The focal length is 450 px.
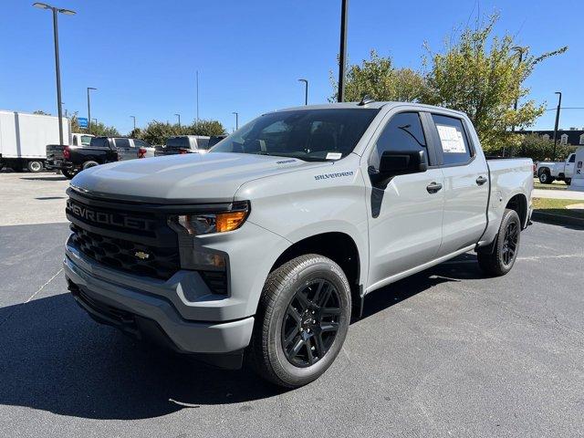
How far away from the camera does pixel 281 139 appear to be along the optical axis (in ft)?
12.6

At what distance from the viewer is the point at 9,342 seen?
139 inches

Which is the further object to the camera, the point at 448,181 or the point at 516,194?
the point at 516,194

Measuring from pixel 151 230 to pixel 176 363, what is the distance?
4.24 ft

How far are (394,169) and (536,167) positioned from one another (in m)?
29.2

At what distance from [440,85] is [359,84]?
6.54 m

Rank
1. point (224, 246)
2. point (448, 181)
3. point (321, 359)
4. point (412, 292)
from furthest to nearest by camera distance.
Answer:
point (412, 292) > point (448, 181) > point (321, 359) > point (224, 246)

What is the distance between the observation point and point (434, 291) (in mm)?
5035

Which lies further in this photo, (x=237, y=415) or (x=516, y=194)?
(x=516, y=194)

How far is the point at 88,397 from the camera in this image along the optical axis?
2.81m

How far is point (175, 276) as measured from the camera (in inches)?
95.1

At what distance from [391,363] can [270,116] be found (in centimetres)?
253

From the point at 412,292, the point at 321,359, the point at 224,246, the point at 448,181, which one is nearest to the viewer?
the point at 224,246

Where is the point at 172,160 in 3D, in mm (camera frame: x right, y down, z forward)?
(-856, -423, 3240)

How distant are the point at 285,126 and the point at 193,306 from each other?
2.13 m

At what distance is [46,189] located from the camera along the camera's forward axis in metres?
15.2

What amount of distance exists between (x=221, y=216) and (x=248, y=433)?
47.8 inches

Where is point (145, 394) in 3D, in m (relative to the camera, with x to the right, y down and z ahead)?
(-0.93, 1.12, 2.87)

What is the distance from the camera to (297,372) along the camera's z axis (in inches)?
112

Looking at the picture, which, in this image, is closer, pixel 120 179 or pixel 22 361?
pixel 120 179

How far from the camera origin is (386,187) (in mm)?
3383

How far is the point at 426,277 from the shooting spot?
5562mm

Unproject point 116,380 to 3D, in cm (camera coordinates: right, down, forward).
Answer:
(-118, 109, 304)
